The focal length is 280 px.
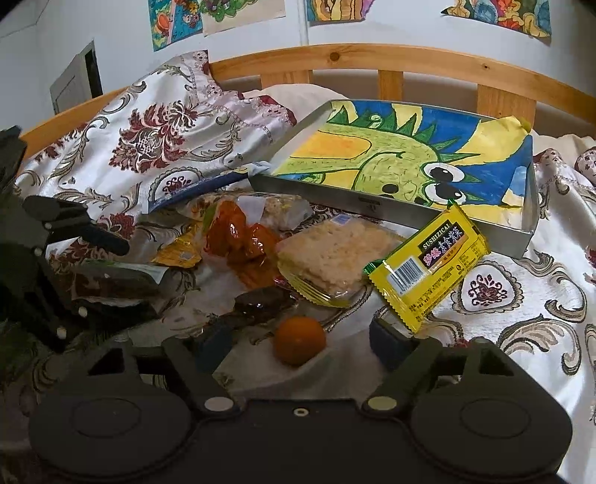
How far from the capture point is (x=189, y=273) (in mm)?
250

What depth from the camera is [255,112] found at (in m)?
0.46

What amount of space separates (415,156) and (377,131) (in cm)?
9.7

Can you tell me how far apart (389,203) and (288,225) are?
99mm

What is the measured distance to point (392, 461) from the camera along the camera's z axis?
3.9cm

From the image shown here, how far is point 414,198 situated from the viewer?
289 mm

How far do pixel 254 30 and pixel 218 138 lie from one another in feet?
1.19

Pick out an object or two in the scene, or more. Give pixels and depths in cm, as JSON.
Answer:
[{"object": "small orange", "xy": [298, 340], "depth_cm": 16.6}, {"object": "orange-red snack bag", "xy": [242, 239], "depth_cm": 23.7}, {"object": "dark wrapped sweet", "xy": [260, 301], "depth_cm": 19.2}, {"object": "yellow packet", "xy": [428, 268], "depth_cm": 18.4}, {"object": "wooden bed rail", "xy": [335, 56], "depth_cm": 42.7}, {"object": "metal tray", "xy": [373, 204], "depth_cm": 26.9}]

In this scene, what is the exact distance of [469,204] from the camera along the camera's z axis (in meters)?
0.26

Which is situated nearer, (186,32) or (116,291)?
(116,291)

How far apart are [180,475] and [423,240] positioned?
0.20m

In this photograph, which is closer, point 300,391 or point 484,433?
point 484,433

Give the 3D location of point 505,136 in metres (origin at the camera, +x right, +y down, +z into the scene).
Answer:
(0.300, -0.177, 0.299)

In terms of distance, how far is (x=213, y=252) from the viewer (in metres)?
0.24

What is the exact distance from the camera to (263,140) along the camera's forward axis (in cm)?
43.0

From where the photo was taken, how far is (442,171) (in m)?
0.31

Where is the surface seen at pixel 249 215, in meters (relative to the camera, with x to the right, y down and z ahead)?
(-0.052, -0.042, 0.276)

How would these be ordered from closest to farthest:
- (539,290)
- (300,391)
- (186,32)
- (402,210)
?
(300,391) < (539,290) < (402,210) < (186,32)
